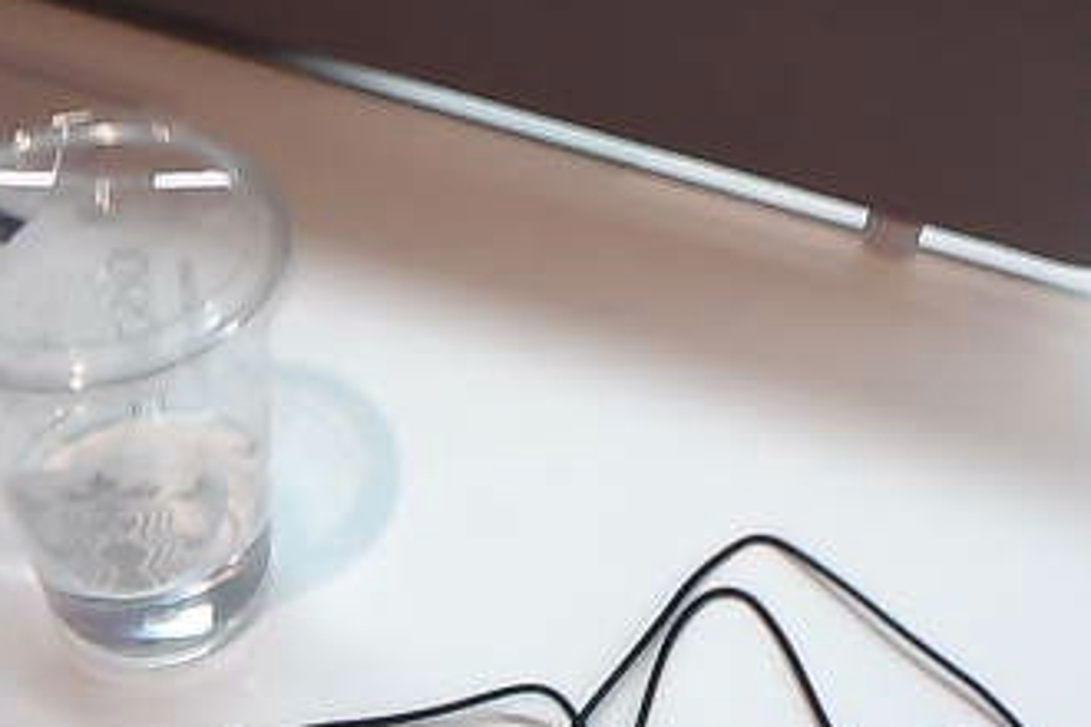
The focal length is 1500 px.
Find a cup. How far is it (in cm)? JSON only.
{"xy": [90, 272], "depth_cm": 36.9}
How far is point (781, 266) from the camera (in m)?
0.61
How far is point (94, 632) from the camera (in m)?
0.44
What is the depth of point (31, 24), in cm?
67.3
